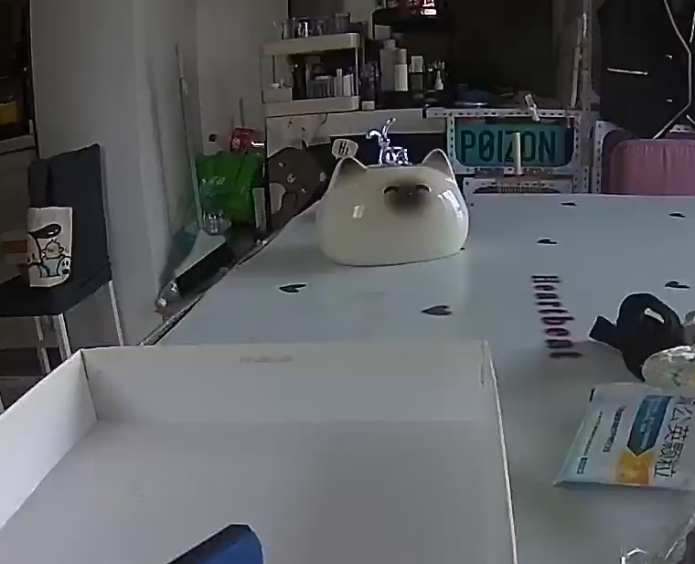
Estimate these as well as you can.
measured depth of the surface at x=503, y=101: 2.05 metres.
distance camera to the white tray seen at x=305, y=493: 0.34 metres.
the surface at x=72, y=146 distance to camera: 2.22 metres.
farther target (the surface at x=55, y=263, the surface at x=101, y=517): The surface at x=55, y=263.
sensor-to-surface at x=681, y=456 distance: 0.29 metres.
